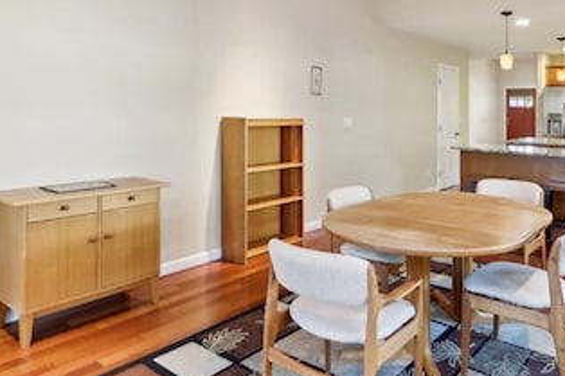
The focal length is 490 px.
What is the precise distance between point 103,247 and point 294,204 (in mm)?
2073

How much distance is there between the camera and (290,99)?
4912 millimetres

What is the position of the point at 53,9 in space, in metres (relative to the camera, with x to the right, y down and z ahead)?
(-1.46, -1.16, 3.16)

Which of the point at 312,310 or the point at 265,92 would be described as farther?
the point at 265,92

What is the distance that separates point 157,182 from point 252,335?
3.93 feet

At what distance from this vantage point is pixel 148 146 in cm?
382

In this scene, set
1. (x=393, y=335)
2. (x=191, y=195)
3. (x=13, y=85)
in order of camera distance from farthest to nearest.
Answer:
1. (x=191, y=195)
2. (x=13, y=85)
3. (x=393, y=335)

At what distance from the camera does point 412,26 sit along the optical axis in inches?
234

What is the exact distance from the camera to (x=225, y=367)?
2.62 m

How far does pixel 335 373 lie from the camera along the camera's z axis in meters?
2.51

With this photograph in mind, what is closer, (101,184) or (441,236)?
(441,236)

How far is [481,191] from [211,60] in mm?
2438

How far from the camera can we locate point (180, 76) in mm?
3950

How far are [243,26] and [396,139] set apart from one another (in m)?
2.97

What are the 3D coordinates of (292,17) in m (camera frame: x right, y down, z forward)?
(0.12, -1.75, 4.76)

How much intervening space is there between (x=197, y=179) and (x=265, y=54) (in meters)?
1.36

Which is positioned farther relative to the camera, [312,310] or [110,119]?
[110,119]

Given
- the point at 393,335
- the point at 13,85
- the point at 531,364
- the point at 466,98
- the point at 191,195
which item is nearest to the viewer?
the point at 393,335

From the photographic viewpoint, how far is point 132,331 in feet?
10.1

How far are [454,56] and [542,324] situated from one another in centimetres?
635

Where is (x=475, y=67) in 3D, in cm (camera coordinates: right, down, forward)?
(373, -232, 879)

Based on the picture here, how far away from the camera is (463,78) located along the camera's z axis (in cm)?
795

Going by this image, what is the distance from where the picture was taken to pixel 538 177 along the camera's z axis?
15.6ft
